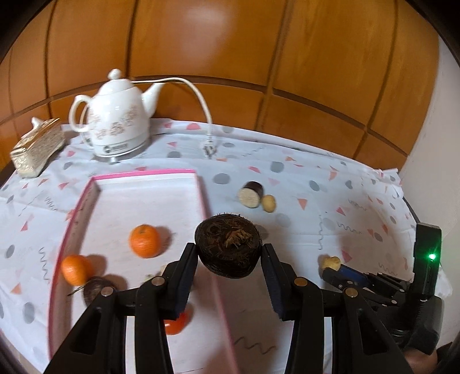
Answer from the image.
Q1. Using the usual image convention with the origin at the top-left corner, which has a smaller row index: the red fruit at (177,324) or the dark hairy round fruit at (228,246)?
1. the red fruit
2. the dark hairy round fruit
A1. 2.

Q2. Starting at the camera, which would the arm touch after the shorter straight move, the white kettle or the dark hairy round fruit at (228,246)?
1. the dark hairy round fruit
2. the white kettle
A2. 1.

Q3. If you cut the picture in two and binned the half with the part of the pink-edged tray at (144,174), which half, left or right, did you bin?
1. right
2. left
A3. 2.

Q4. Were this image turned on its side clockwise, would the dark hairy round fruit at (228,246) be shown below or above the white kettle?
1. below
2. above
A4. 1.

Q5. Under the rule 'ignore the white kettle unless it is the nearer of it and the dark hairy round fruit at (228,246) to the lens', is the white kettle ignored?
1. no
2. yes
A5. 2.

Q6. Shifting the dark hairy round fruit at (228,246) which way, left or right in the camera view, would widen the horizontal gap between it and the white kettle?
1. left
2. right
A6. 2.

